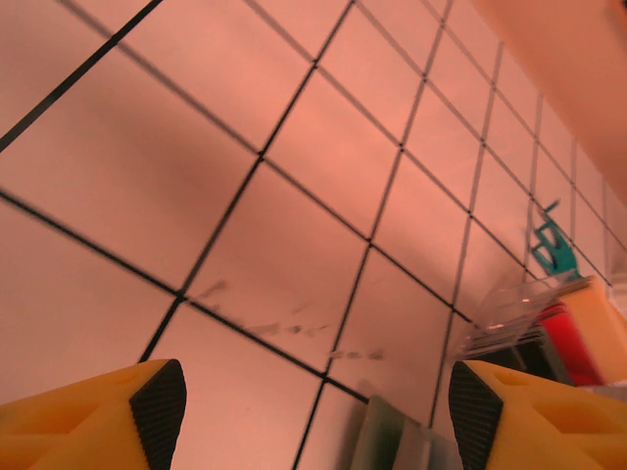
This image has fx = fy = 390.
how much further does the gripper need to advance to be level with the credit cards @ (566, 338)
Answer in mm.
roughly 167 mm
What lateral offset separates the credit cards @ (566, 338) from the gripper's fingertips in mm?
198 mm to the right
